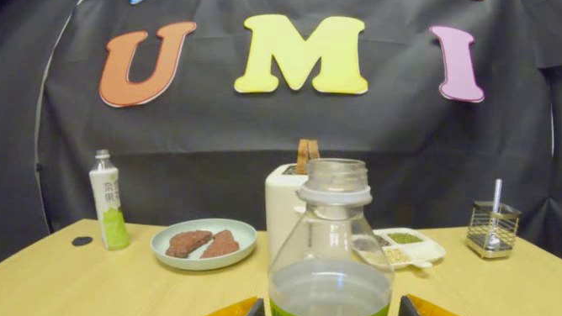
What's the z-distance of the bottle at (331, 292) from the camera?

10.1 cm.

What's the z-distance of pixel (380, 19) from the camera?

68.1 cm.

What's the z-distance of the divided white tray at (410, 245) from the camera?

42.5 cm.

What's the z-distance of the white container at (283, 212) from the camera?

34.8 cm.

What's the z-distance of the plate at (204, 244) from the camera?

47.8 cm.

